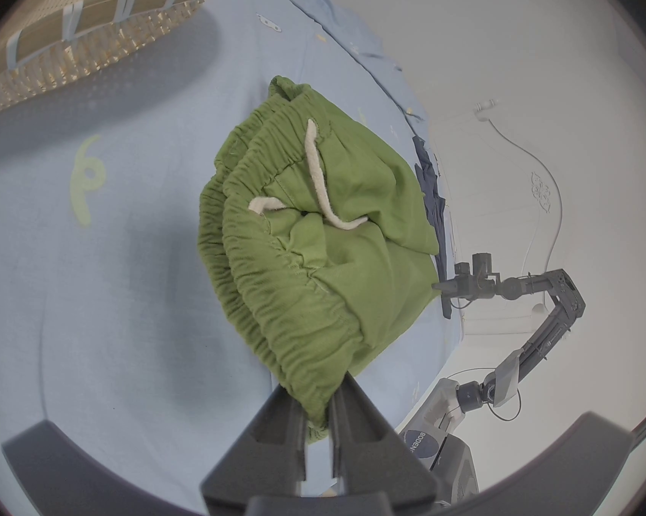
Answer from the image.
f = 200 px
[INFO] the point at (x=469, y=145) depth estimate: 95 centimeters
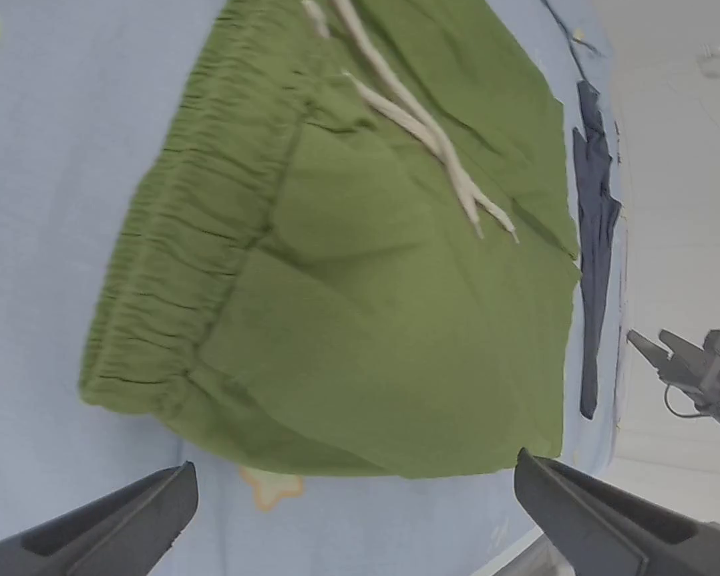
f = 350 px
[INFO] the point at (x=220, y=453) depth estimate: 12 centimeters
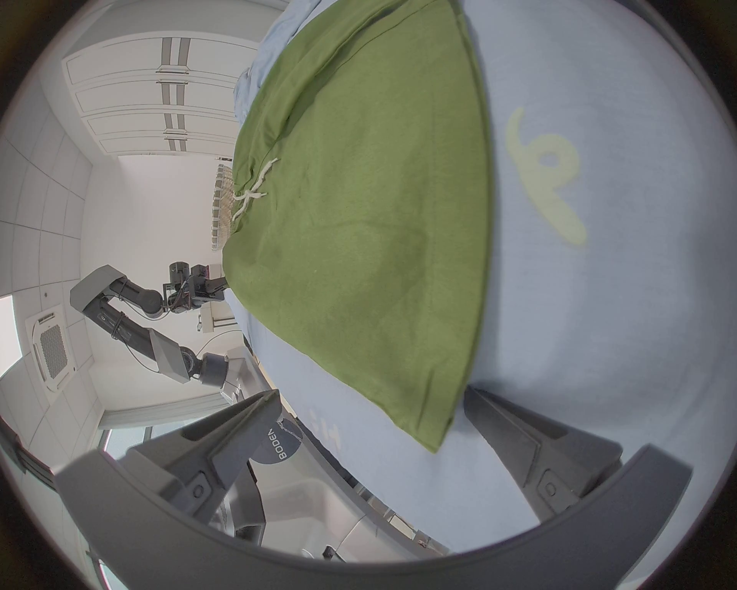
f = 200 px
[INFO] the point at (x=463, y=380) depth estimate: 7 centimeters
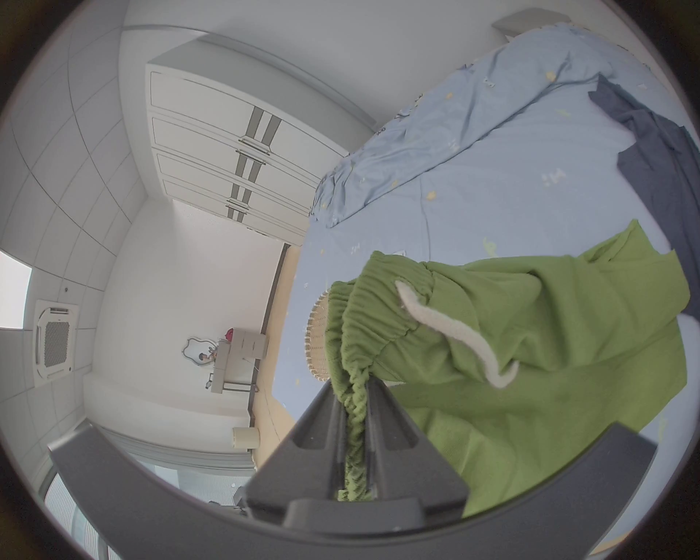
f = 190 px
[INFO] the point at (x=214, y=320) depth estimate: 262 centimeters
